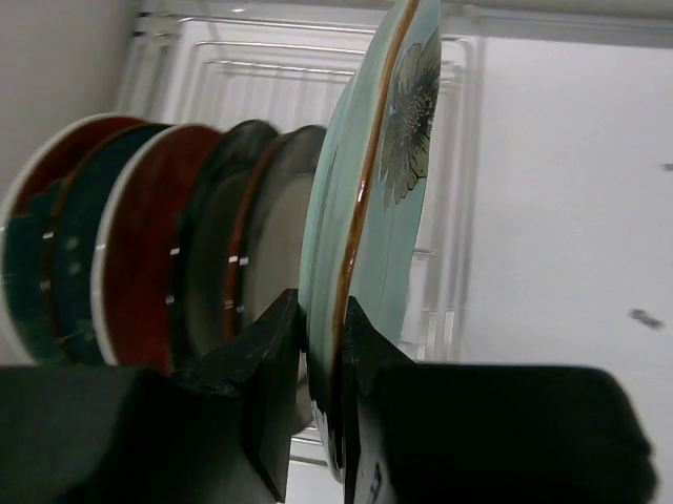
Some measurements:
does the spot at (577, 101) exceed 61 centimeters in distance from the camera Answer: no
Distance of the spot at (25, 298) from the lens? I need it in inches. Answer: Close to 9.2 inches.
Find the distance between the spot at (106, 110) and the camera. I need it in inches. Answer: 20.1 inches.
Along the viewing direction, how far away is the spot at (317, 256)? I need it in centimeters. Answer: The spot at (317, 256) sits about 12.1 centimeters away.
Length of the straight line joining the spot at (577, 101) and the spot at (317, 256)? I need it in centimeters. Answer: Straight line: 47.4 centimeters.
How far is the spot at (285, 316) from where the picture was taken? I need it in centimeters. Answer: 11.6 centimeters from the camera.
